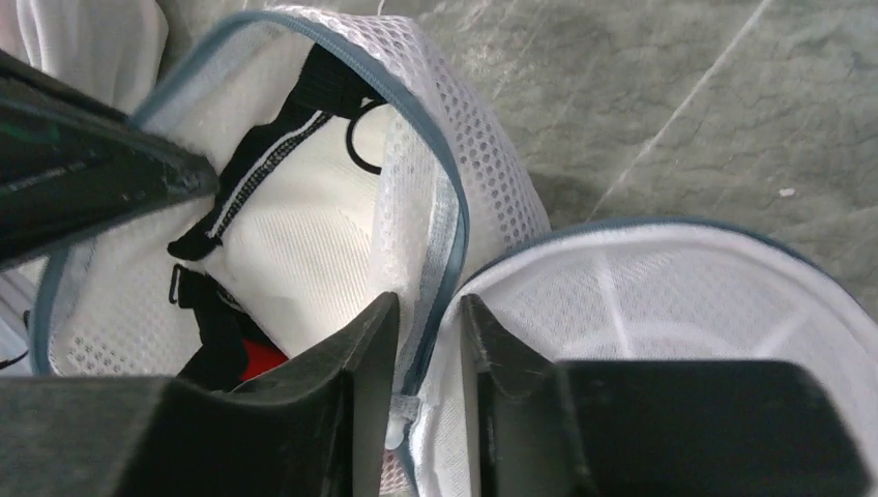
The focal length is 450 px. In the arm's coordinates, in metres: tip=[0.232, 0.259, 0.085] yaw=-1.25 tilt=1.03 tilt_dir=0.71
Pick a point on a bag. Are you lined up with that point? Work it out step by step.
Bag: at (318, 233)
Going straight down, the gripper lands at: (429, 302)
Gap right in the image ≈ -0.055 m
Gap up in the image ≈ 0.026 m
Image right, in the arm's axes = (cos(yaw), sin(yaw)) = (cos(-1.25), sin(-1.25)) = (0.315, -0.949)
Image up, in the arm's axes = (-sin(yaw), cos(yaw)) = (0.949, 0.315)
Move = gap right · image right + gap up · image up = -0.055 · (0.315, -0.949) + 0.026 · (0.949, 0.315) = (0.007, 0.060) m
Goal = tip + move = (0.232, 0.259) + (0.007, 0.060) = (0.239, 0.319) m
Length of the move = √(0.007² + 0.060²) = 0.060 m
Lined up (within 0.02 m)? 0.060 ≥ 0.02, so no
